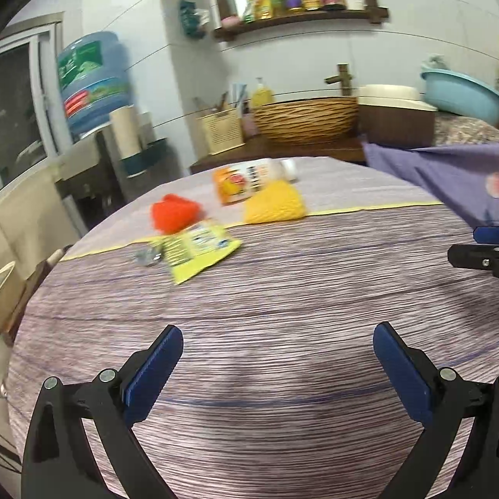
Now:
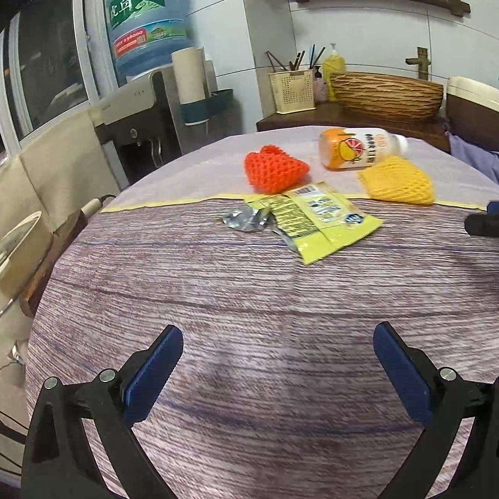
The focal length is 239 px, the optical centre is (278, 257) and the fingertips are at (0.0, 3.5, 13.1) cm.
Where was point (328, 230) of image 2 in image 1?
[200, 256]
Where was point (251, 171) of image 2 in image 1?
[153, 218]
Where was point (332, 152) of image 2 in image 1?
[220, 190]
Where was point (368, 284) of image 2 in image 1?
[218, 294]
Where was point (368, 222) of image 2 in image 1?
[232, 245]
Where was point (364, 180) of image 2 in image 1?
[245, 209]
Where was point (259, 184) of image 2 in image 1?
[159, 228]
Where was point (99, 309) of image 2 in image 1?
[55, 330]
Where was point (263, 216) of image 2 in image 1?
[157, 253]
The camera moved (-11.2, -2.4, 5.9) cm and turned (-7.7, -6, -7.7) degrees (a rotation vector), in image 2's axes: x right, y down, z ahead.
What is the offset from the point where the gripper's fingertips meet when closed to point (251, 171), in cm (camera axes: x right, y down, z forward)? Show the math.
Same point in image 1: (153, 218)
Lens distortion: too large to triangulate
Estimated depth ≈ 27.7 cm
Right of the camera ≈ -3.3 cm
Down from the camera ≈ -10.5 cm
Offset = (right, down, depth) - fingertips = (-3.3, -10.5, 27.7) - (0.0, 3.5, 13.1) = (-3.3, -14.0, 14.6) cm
If I closed now, would that point be between the fingertips? no
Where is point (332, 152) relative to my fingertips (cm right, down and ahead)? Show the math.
Same point in image 1: (220, 190)
Lens distortion: too large to triangulate
Estimated depth ≈ 29.7 cm
Right of the camera ≈ 7.4 cm
Down from the camera ≈ -14.3 cm
Offset = (right, down, depth) - fingertips = (7.4, -14.3, 29.7) - (0.0, 3.5, 13.1) = (7.4, -17.8, 16.6) cm
If I closed now, would that point be between the fingertips? no
